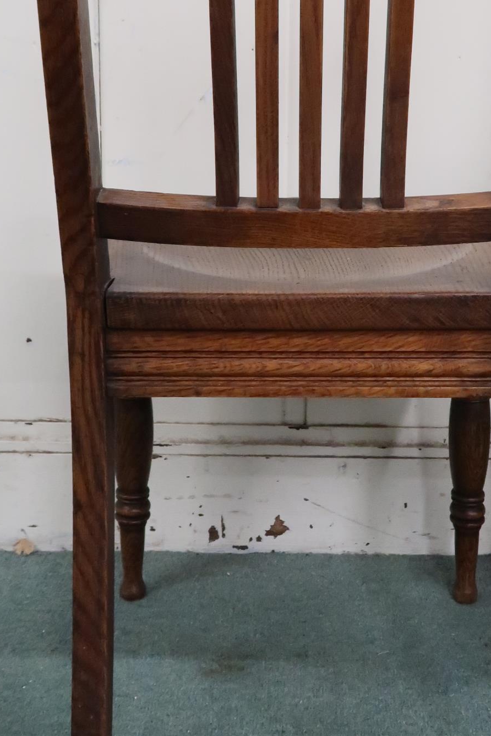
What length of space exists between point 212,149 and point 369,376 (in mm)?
637

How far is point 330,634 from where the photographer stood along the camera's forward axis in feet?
4.23

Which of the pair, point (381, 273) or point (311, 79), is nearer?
point (311, 79)

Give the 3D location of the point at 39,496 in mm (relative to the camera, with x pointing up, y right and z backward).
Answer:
(-188, -306, -1502)

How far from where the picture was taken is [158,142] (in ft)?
4.38

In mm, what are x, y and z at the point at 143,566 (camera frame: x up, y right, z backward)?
(-279, -144, -1435)

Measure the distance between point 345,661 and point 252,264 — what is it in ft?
1.86

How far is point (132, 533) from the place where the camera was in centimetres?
133

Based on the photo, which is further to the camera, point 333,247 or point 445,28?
point 445,28

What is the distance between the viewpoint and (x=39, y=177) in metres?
1.38

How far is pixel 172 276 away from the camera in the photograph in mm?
870

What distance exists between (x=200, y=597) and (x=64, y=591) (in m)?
0.19

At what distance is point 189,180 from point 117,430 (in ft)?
1.19

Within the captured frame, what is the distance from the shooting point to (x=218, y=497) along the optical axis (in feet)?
4.86

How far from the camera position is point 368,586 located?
4.59 ft

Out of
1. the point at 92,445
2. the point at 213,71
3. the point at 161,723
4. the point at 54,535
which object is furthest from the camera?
the point at 54,535

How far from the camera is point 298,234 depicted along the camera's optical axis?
2.54 ft

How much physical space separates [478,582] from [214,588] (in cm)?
37

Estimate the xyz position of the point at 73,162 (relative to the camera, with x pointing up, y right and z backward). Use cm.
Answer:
(16, -14, -77)

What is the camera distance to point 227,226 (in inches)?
30.5

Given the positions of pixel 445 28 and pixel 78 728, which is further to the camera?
pixel 445 28

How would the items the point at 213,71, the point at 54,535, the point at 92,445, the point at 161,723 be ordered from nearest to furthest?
the point at 213,71 → the point at 92,445 → the point at 161,723 → the point at 54,535

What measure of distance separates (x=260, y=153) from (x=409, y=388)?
0.81 ft
